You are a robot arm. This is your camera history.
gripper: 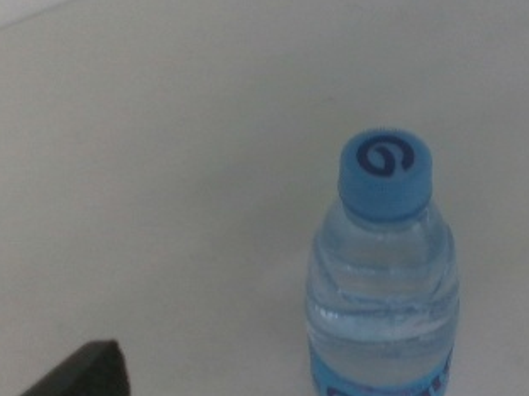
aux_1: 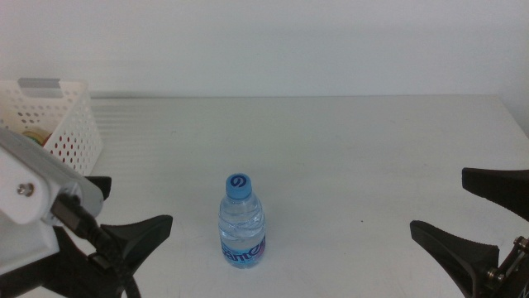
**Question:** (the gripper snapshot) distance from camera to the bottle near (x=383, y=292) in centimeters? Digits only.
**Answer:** 28.8

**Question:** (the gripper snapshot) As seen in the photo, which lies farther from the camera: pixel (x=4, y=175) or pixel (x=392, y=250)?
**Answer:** pixel (x=4, y=175)

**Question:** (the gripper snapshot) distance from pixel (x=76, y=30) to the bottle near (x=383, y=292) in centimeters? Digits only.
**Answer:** 40.4

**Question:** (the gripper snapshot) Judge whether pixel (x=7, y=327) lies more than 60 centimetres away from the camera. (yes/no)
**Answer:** no

